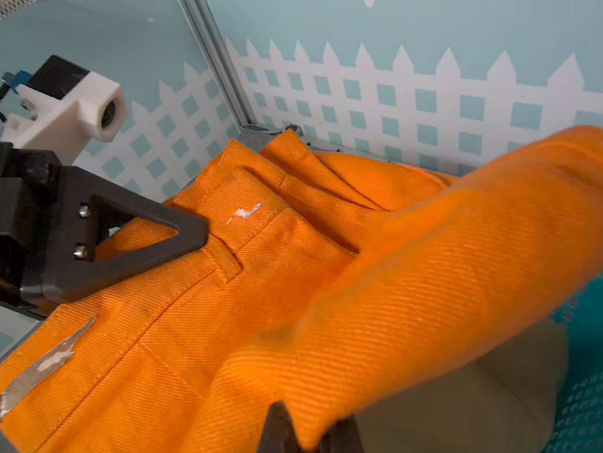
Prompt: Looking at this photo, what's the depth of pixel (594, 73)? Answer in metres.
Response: ~0.339m

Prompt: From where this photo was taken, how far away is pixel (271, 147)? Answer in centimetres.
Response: ~26.0cm

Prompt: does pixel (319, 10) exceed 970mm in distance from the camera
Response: no

